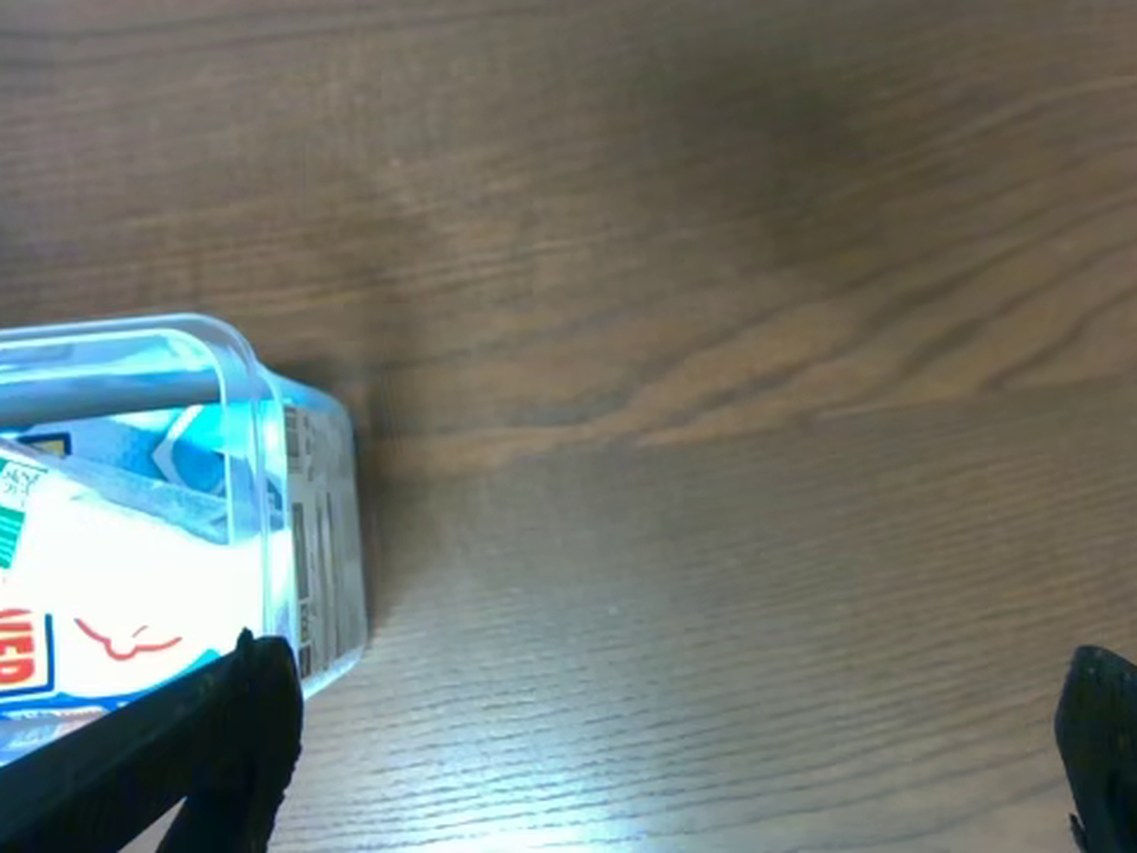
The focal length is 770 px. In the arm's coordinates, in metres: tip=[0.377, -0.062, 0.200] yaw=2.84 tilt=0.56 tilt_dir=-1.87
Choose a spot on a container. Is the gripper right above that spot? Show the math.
Container: pixel (145, 399)
Spot straight below the gripper: (682, 580)
Gap right in the picture: about -0.192 m
Gap up in the picture: about 0.066 m
Picture right, in the arm's axes = (cos(yaw), sin(yaw)) = (cos(2.84), sin(2.84)) = (-0.955, 0.297)
Picture up, in the arm's axes = (-sin(yaw), cos(yaw)) = (-0.297, -0.955)
Move = gap right * picture right + gap up * picture up = -0.192 * (-0.955, 0.297) + 0.066 * (-0.297, -0.955) = (0.164, -0.120) m
New position = tip + move = (0.377, -0.062) + (0.164, -0.120) = (0.541, -0.182) m
Length of the move = sqrt(0.164^2 + (-0.120)^2) = 0.203 m
Lined up (within 0.02 m)? 0.203 >= 0.02, so no
